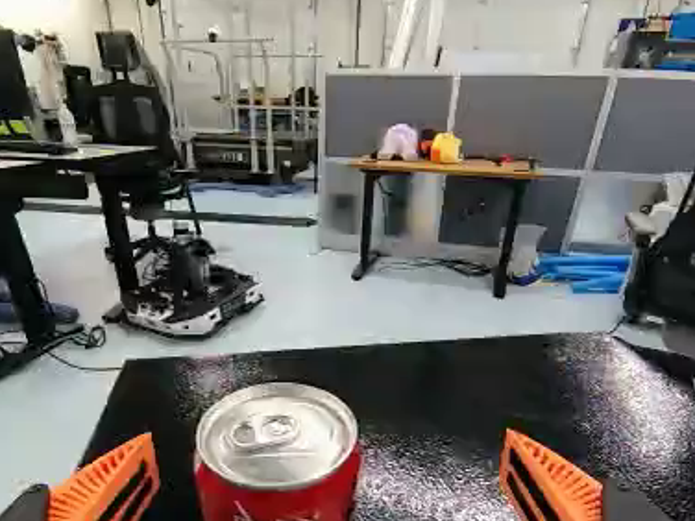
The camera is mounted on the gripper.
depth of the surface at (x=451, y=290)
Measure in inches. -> Roughly 108.1 inches from the viewpoint.
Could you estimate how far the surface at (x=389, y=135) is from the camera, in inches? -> It's 107.1 inches away.
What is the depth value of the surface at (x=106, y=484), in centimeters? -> 12.9 centimeters, roughly.
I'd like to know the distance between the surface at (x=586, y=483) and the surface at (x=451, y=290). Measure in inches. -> About 105.2 inches apart.
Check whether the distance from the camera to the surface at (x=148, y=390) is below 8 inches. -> no
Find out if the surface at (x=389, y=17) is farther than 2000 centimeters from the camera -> no
